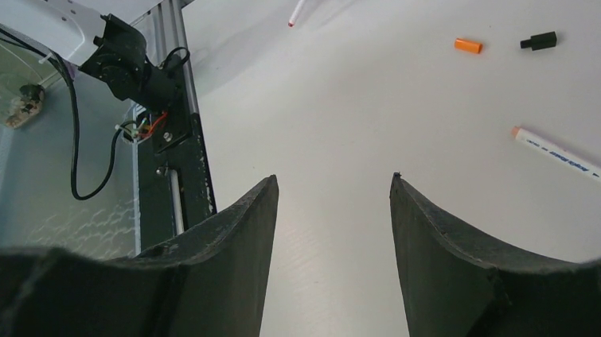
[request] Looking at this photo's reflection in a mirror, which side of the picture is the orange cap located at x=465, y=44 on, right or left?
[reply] left
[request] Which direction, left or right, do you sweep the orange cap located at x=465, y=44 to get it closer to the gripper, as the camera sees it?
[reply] left
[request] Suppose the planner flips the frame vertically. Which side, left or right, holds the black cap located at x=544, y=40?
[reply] right
